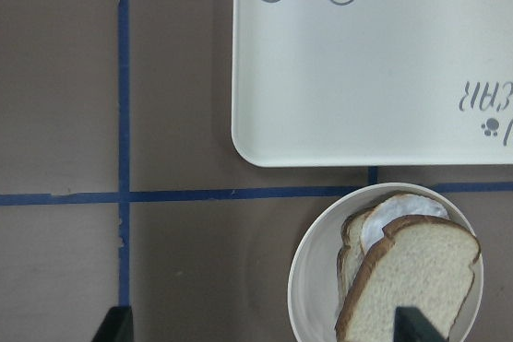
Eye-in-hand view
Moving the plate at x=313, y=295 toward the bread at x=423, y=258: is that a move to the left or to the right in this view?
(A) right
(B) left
A
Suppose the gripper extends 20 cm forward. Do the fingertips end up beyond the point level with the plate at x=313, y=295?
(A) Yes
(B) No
B
